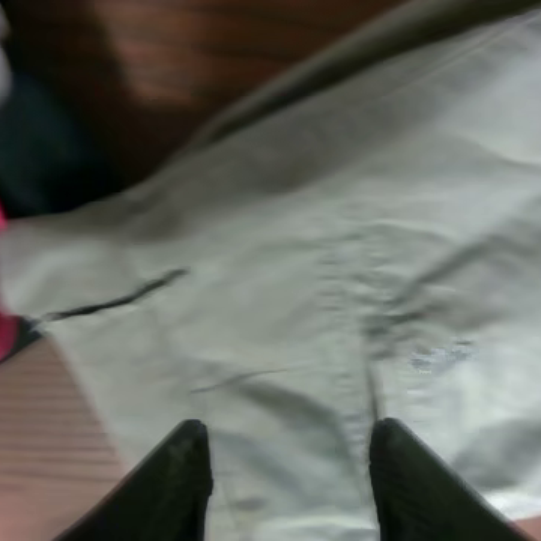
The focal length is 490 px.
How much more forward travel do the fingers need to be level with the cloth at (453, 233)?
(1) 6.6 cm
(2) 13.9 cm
(2)

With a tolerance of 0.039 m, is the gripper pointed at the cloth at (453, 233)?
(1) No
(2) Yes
(1)

